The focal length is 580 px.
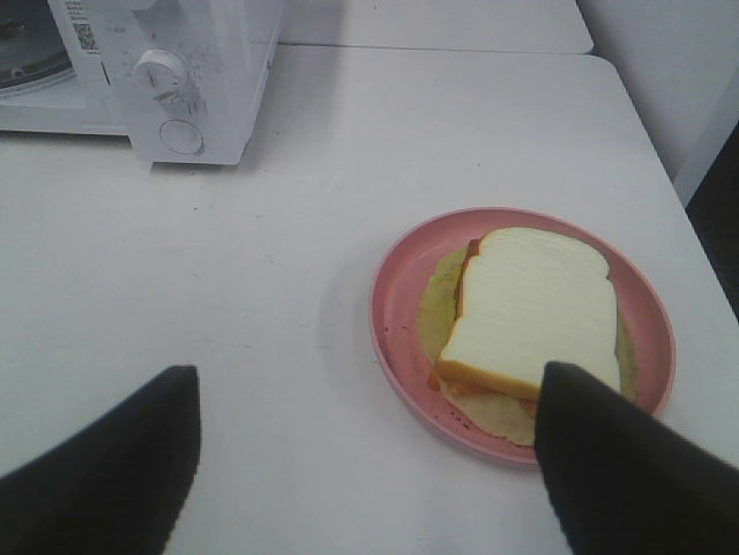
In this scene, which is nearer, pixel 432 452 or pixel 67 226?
pixel 432 452

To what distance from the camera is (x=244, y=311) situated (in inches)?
17.16

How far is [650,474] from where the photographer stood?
0.080 m

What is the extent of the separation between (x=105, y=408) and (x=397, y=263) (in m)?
0.225

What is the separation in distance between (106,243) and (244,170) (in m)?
0.137

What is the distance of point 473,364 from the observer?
352mm

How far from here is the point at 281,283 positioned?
454 millimetres

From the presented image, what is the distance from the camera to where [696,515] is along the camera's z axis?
6.9 cm

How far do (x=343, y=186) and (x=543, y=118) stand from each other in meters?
0.236

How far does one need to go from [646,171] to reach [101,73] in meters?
0.490

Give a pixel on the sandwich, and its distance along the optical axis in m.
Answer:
(531, 305), 0.379 m

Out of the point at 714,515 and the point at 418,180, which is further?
the point at 418,180

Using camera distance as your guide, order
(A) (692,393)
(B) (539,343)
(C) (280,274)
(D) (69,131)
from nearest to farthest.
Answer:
(B) (539,343) < (A) (692,393) < (C) (280,274) < (D) (69,131)

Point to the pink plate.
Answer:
(398, 290)

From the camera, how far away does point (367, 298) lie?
447mm

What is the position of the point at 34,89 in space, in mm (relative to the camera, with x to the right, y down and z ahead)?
(-303, -149, 527)

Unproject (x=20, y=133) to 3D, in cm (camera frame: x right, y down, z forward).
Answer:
(-34.1, -11.9, 57.0)

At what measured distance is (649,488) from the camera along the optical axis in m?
0.080

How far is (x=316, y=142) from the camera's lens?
57.4cm
